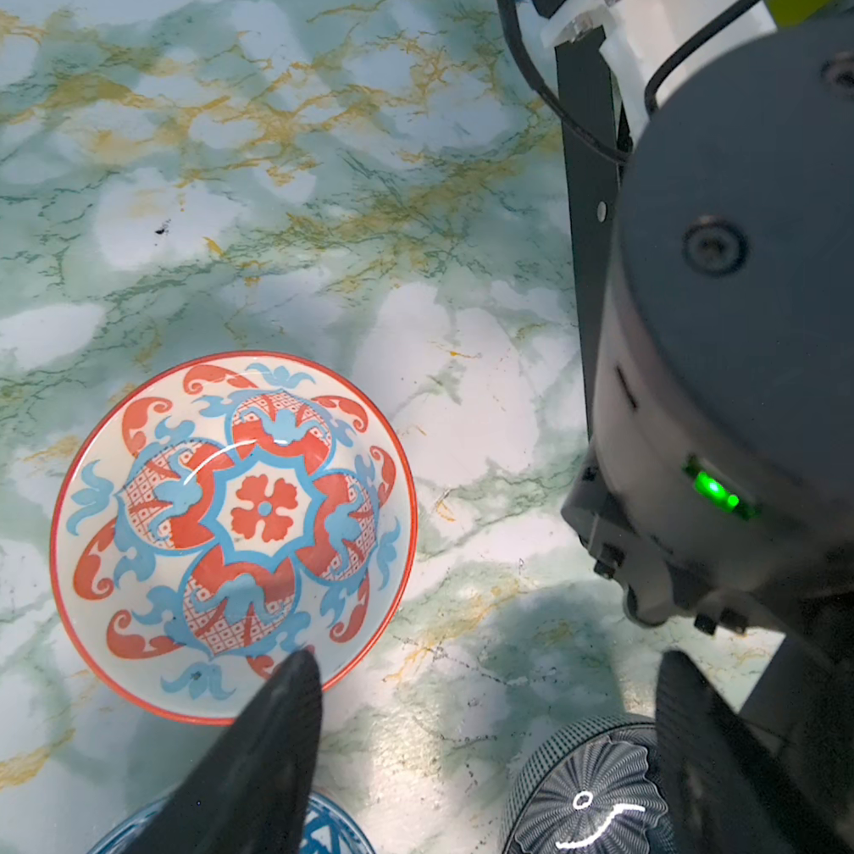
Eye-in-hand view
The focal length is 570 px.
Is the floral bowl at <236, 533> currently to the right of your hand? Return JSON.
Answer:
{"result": false}
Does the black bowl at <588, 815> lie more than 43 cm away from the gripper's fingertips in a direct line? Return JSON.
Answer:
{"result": false}
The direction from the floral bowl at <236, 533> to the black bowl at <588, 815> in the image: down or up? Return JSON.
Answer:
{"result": "down"}
